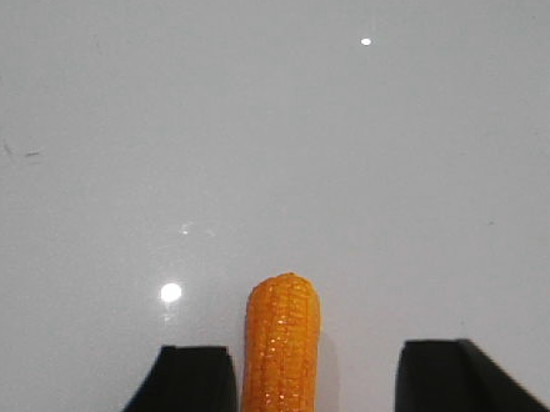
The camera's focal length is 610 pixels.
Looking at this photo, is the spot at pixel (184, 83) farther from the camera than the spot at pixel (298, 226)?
Yes
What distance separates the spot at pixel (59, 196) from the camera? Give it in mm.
465
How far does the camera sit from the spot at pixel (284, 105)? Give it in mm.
516
